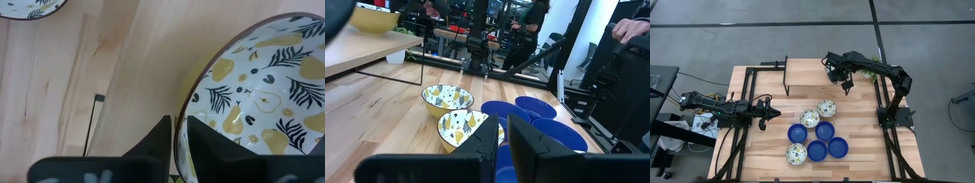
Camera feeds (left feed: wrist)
Query: How far off is the patterned mini bowl seen at (254, 102) from the hand's fingertips (centimeters)?
Result: About 7.1 cm.
